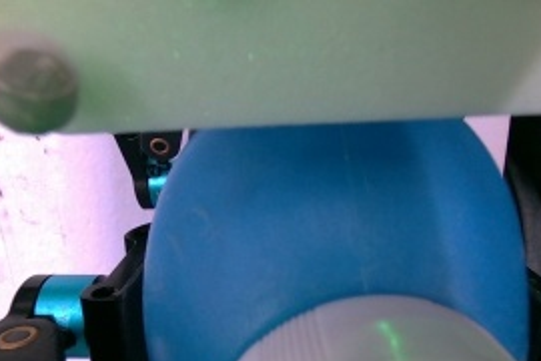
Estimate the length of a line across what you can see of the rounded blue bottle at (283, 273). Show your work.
True size ~ 7.6 cm
Endpoints: (145, 319), (510, 198)
Apparent size = sqrt((510 - 145)**2 + (319 - 198)**2) = 385 px
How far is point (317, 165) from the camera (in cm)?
7.8
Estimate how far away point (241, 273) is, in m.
0.077
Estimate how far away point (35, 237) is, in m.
0.263
